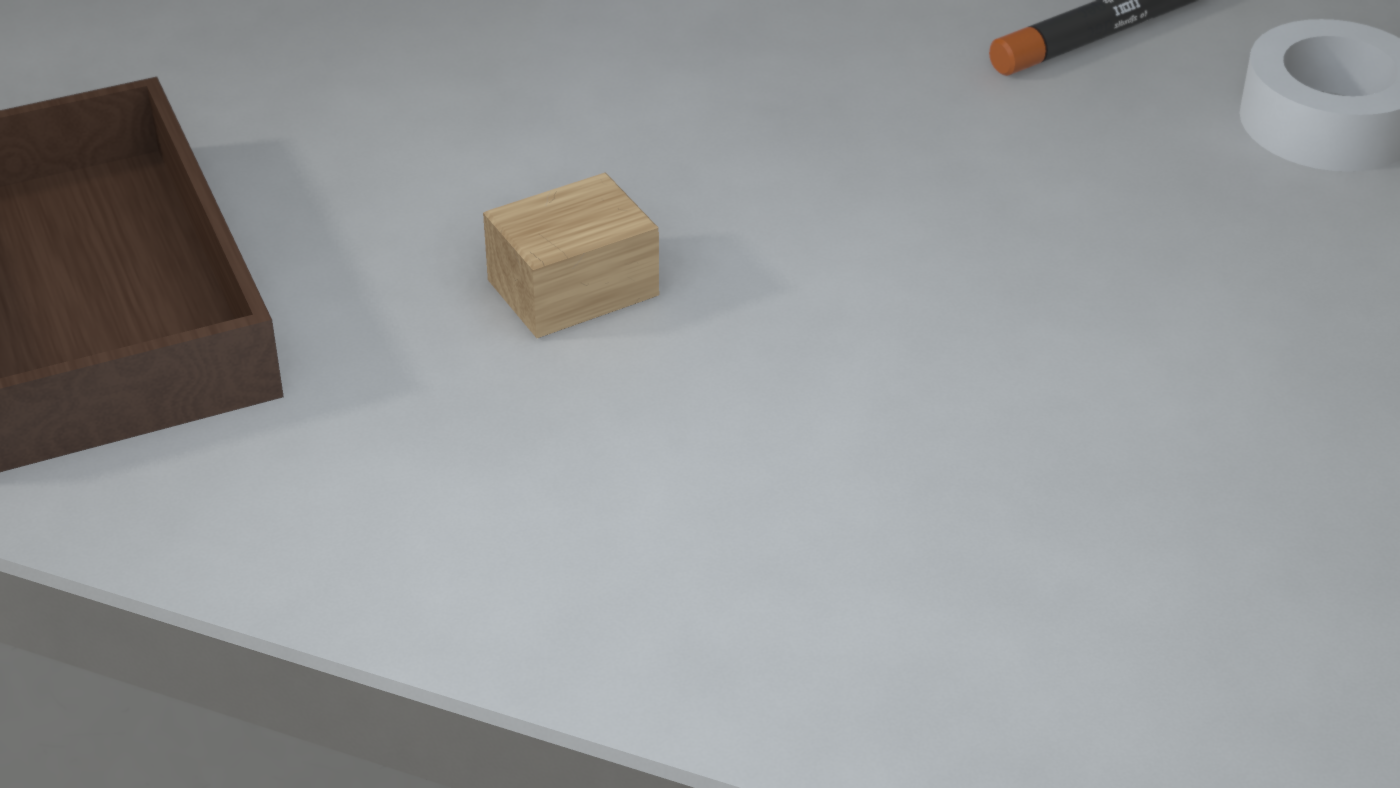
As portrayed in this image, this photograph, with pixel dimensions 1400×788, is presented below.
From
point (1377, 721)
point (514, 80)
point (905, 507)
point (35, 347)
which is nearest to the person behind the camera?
point (1377, 721)

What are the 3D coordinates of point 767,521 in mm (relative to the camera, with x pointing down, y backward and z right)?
(30, -531, 16)

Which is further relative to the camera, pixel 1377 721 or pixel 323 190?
pixel 323 190

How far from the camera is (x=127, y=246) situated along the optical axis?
607 millimetres

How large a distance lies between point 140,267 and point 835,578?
210 mm

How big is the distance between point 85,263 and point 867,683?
246 millimetres

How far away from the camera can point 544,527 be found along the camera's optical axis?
53.0 centimetres

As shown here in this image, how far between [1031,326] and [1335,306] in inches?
3.19

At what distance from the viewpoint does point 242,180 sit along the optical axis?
636 millimetres

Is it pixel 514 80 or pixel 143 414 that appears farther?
pixel 514 80

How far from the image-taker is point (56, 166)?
0.63 meters

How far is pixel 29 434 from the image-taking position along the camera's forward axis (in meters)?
0.54

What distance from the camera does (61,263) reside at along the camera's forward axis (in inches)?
23.66

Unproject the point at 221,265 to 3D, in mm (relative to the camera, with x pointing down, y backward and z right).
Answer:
(-33, -580, -122)

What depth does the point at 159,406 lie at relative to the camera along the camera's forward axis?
1.806 ft

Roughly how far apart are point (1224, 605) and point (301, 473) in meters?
0.22

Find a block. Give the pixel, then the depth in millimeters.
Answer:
(571, 254), 571 millimeters

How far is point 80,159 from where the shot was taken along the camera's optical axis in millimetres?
632
